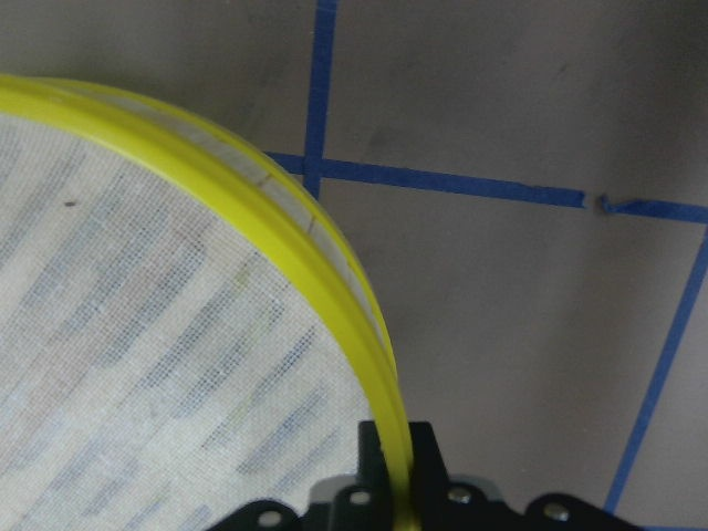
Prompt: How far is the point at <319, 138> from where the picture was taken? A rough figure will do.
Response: 27 centimetres

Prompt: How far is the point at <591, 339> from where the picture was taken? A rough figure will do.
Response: 32 centimetres

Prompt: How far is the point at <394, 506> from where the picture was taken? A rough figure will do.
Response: 13 centimetres

